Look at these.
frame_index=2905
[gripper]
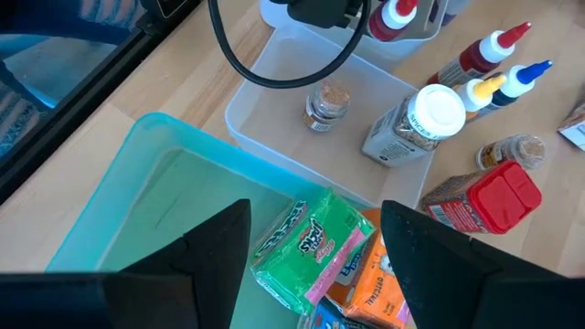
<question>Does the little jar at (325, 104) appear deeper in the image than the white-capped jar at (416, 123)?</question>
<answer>yes</answer>
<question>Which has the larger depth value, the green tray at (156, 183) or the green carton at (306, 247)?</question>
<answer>the green tray</answer>
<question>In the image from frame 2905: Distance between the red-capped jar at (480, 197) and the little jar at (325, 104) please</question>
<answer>approximately 15.8 centimetres</answer>
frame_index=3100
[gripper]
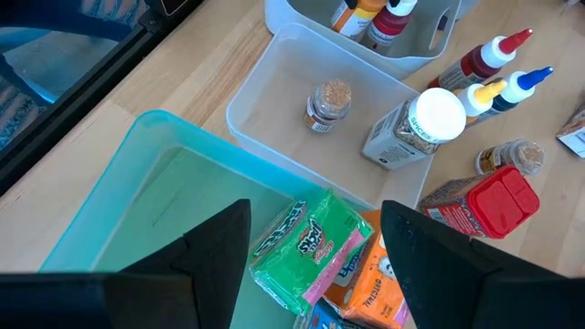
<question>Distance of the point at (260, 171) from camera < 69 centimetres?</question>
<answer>yes</answer>
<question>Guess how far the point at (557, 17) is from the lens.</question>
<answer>approximately 44.6 centimetres</answer>
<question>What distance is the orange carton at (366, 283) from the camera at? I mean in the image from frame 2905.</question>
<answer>approximately 17.8 centimetres</answer>
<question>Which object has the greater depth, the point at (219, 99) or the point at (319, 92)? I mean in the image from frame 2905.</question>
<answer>the point at (219, 99)</answer>
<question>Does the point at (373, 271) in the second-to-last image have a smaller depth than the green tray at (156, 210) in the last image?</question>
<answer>yes</answer>
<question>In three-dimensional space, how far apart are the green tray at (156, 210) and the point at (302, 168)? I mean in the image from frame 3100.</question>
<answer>approximately 14.7 centimetres</answer>
